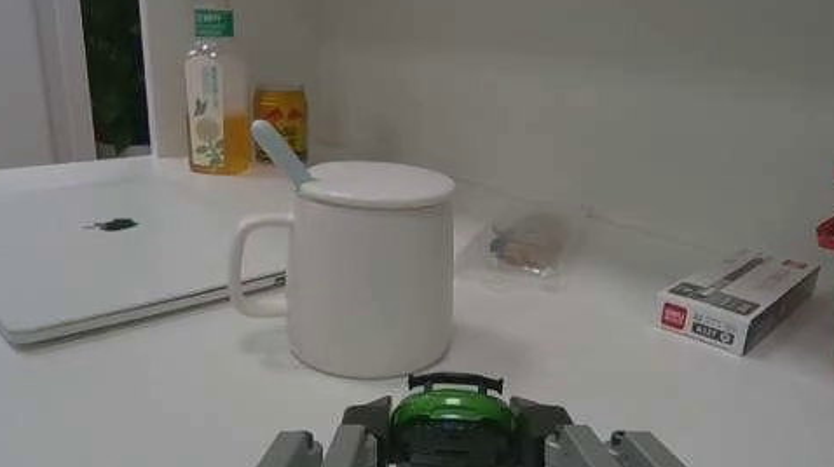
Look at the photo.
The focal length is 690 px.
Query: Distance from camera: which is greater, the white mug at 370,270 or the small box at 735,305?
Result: the small box
